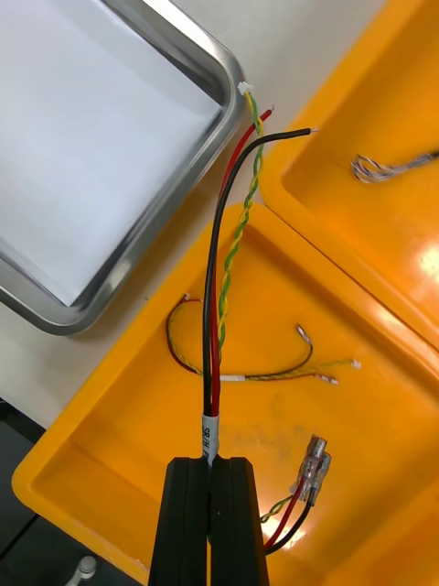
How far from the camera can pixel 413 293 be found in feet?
1.013

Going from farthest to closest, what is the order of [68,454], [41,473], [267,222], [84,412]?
[68,454] > [41,473] > [84,412] > [267,222]

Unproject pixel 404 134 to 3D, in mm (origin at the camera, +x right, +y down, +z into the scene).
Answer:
(153, -125, 283)

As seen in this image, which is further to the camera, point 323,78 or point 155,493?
point 155,493

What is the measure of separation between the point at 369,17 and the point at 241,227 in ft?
0.634

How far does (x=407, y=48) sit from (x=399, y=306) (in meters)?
0.197

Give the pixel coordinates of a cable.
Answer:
(208, 276)

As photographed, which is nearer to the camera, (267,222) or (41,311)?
(267,222)

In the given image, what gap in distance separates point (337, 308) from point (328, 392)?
0.263 ft

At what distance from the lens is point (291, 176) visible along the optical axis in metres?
0.294

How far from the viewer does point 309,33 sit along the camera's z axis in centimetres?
27.4

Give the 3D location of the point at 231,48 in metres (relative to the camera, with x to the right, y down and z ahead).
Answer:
(0.016, -0.190, 0.278)

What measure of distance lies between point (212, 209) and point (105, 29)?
159mm

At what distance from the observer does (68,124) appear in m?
0.292

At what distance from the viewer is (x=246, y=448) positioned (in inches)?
13.68

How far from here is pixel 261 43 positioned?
0.276 meters

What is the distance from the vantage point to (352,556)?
368mm

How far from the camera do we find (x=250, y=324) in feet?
1.054
